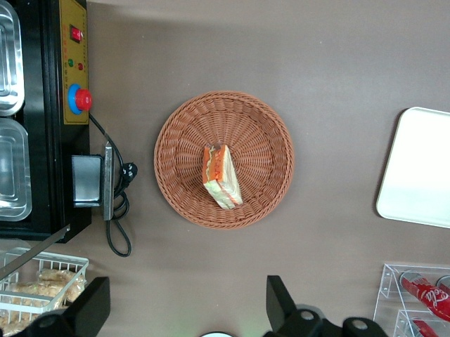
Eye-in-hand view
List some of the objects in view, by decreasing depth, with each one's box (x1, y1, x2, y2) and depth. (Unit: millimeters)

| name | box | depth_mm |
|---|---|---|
| clear acrylic rack | [373, 264, 450, 337] | 702 |
| white rectangular tray | [376, 107, 450, 227] | 645 |
| packaged bread | [38, 269, 86, 302] | 617 |
| round brown wicker basket | [154, 91, 294, 229] | 605 |
| red soda can | [399, 271, 450, 322] | 589 |
| packaged bread | [6, 281, 67, 310] | 584 |
| clear plastic container | [0, 118, 32, 221] | 502 |
| white plastic basket | [0, 248, 89, 323] | 500 |
| packaged bread | [202, 145, 243, 209] | 498 |
| black machine | [0, 0, 91, 242] | 474 |

